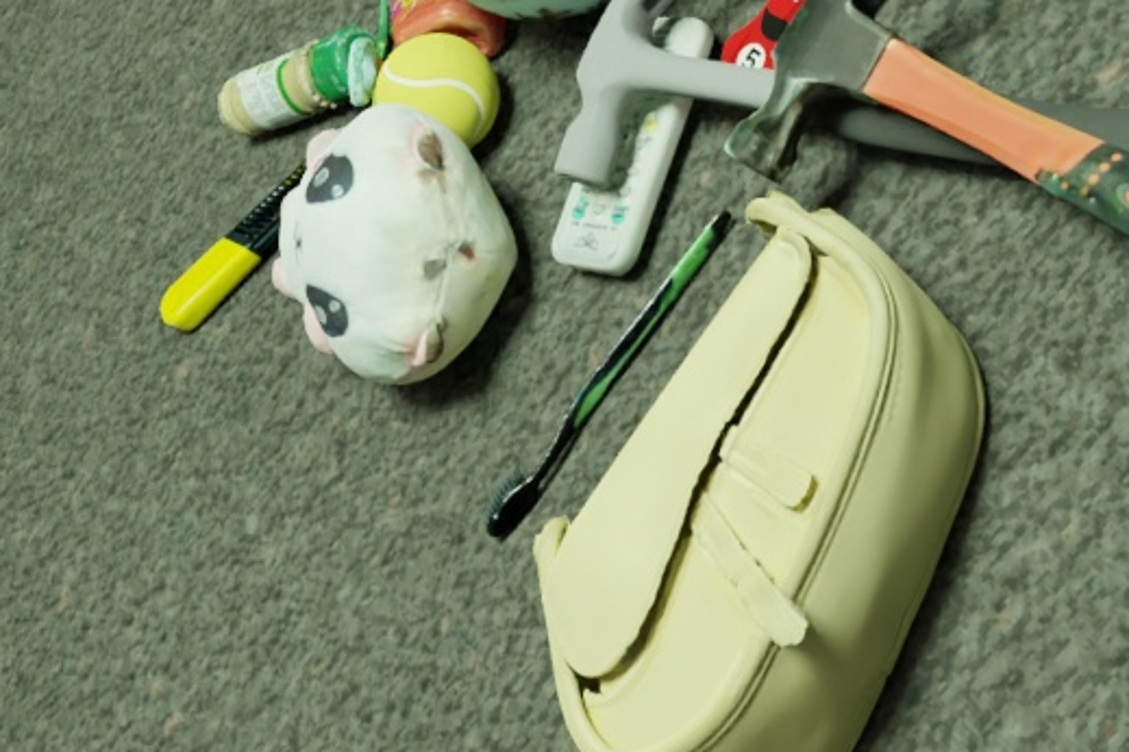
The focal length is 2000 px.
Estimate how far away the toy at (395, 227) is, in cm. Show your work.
Edges: (391, 103), (391, 385)
True size across the view ~ 14.3 cm
Size in the image = 385 - 103 = 282 px
Distance from the camera = focal length * true size / size in the image = 2000 * 14.3 / 282 = 101.4 cm
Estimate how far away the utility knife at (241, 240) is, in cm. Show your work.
Edges: (304, 173), (161, 321)
True size across the view ~ 11.7 cm
Size in the image = sqrt((304 - 161)**2 + (321 - 173)**2) = 206 px
Distance from the camera = focal length * true size / size in the image = 2000 * 11.7 / 206 = 113.6 cm
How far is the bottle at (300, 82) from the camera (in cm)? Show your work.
Edges: (218, 106), (381, 59)
True size across the view ~ 9.8 cm
Size in the image = sqrt((381 - 218)**2 + (106 - 59)**2) = 170 px
Distance from the camera = focal length * true size / size in the image = 2000 * 9.8 / 170 = 115.3 cm
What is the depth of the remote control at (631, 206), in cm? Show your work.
Edges: (681, 18), (587, 273)
True size across the view ~ 13.2 cm
Size in the image = sqrt((681 - 587)**2 + (273 - 18)**2) = 272 px
Distance from the camera = focal length * true size / size in the image = 2000 * 13.2 / 272 = 97.1 cm
